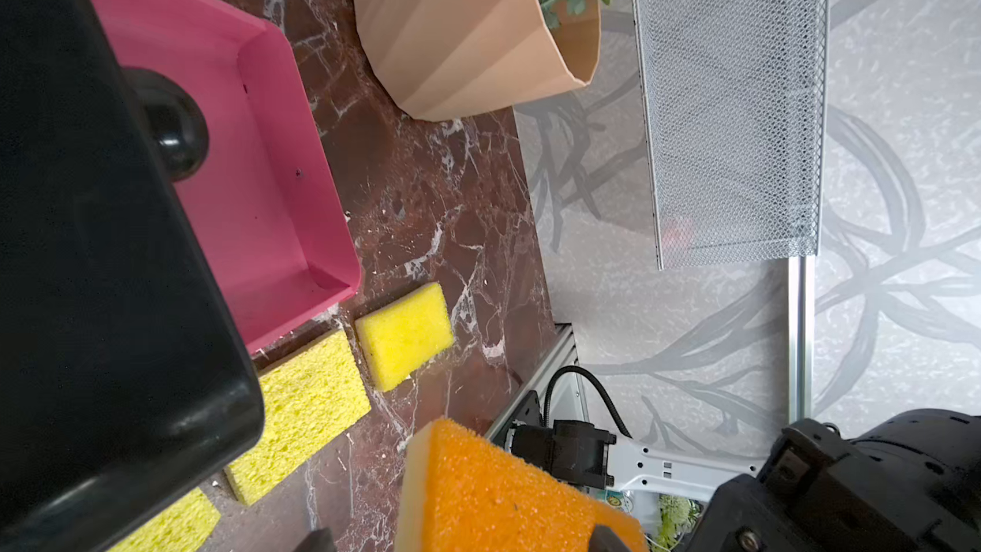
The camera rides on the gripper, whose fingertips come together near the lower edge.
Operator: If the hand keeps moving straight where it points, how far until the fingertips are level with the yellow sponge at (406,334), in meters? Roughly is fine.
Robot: Still 0.29 m.
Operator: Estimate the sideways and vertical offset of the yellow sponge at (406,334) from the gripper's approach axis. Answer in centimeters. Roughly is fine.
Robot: It's 5 cm to the left and 10 cm down.
